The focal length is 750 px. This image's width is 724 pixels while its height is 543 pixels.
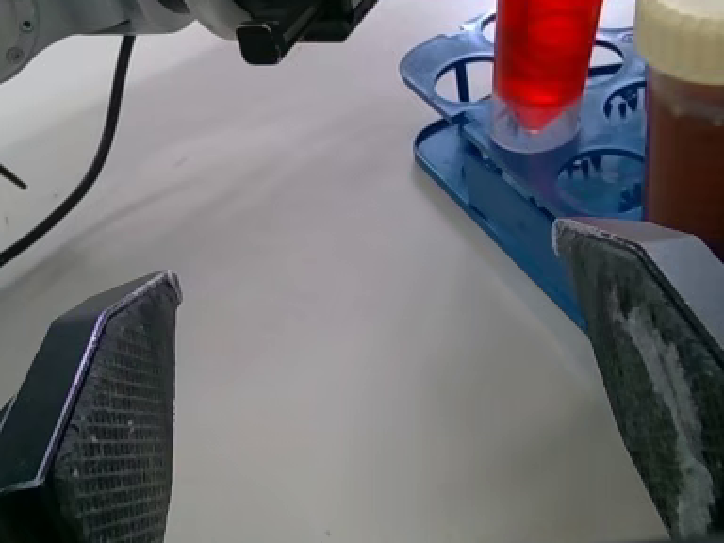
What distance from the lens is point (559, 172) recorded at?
0.808 feet

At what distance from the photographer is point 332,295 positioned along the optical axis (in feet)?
0.86

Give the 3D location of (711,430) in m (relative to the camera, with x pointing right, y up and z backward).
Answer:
(0.031, -0.014, -0.068)

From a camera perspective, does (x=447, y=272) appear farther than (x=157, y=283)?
Yes

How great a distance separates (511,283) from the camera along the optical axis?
0.847 feet

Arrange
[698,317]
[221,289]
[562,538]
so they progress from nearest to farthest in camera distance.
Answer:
[698,317]
[562,538]
[221,289]

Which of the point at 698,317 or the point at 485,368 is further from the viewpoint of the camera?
the point at 485,368

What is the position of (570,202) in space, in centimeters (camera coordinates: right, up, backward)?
(6.5, 2.2, -23.7)

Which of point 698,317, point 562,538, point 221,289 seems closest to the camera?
point 698,317

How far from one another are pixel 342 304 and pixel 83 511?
0.20 metres

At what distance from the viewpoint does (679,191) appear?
0.586 feet

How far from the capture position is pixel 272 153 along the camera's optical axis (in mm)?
324

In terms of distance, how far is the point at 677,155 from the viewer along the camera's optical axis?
0.565ft

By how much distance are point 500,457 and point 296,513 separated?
0.194ft

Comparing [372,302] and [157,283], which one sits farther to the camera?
[372,302]

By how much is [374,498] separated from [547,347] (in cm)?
7.3

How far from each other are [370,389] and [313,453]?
0.089ft

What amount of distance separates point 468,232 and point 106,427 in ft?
0.71

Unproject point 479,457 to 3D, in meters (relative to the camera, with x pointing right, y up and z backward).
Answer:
(0.033, -0.052, -0.214)

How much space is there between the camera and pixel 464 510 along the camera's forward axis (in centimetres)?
20.4

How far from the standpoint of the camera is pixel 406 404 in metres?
0.23

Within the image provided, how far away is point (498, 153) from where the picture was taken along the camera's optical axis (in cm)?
25.6

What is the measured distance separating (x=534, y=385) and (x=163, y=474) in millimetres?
160
